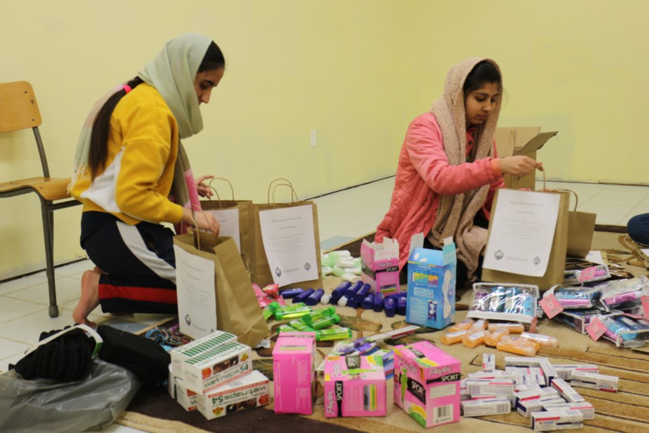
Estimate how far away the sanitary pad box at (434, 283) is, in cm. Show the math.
Edges: (445, 239), (442, 329)
Actual size ≈ 29.2 cm
Size in the image = √((445 − 442)² + (329 − 239)²) = 90 px
Focal length ≈ 590 px
Depth = focal length × actual size / size in the image = 590 × 29.2 / 90 = 191.4 cm
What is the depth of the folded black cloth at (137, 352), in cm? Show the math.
Edges: (96, 329), (168, 375)
Actual size ≈ 22.5 cm
Size in the image = √((168 − 96)² + (375 − 329)²) = 85 px
Depth = focal length × actual size / size in the image = 590 × 22.5 / 85 = 156.2 cm
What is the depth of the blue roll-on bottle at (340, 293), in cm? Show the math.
Edges: (347, 281), (330, 303)
Actual size ≈ 10.7 cm
Size in the image = √((347 − 330)² + (303 − 281)²) = 28 px
Depth = focal length × actual size / size in the image = 590 × 10.7 / 28 = 225.5 cm
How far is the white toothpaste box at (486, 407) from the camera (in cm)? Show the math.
Edges: (460, 408), (511, 405)
Actual size ≈ 12.1 cm
Size in the image = √((511 − 460)² + (408 − 405)²) = 51 px
Depth = focal length × actual size / size in the image = 590 × 12.1 / 51 = 140.0 cm
